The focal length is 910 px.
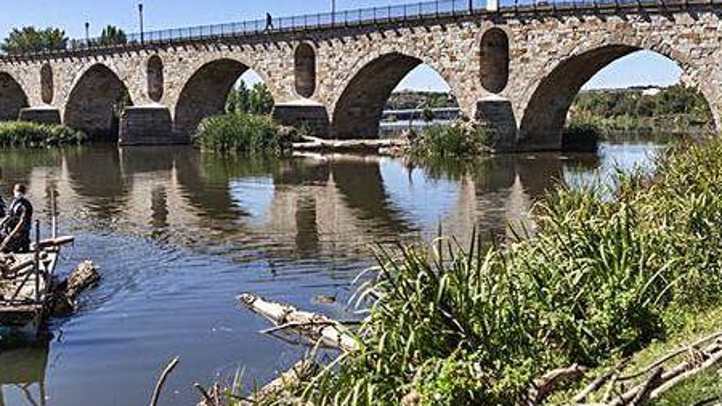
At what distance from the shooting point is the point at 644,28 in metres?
35.3

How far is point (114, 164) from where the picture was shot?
40.8 m

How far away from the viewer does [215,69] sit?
5449 cm

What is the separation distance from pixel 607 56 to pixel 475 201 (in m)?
16.8

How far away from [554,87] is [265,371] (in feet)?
107

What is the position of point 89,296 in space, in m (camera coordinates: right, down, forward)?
(-3.96, 1.36, 13.12)

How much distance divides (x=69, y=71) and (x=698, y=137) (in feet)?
149

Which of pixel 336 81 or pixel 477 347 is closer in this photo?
pixel 477 347

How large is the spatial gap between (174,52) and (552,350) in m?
50.3

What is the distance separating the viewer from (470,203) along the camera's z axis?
2403 cm

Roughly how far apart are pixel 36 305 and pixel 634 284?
6.37m

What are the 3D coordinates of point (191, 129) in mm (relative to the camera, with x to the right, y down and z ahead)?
(-10471, -4545, 56099)

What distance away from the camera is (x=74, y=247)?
57.5ft

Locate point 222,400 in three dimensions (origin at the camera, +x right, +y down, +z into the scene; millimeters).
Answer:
(-1214, 1723, 7876)

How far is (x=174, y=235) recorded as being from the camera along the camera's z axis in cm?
1922

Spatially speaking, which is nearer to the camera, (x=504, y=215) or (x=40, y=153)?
(x=504, y=215)

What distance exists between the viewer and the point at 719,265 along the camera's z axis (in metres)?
8.91

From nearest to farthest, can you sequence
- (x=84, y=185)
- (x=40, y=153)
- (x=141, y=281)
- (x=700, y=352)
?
1. (x=700, y=352)
2. (x=141, y=281)
3. (x=84, y=185)
4. (x=40, y=153)

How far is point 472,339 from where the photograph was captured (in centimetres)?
678

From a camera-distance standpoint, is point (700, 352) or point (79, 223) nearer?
point (700, 352)

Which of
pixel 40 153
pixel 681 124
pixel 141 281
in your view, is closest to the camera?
pixel 141 281

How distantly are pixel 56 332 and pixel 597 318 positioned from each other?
6725 millimetres

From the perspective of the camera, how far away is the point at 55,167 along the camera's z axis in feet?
130
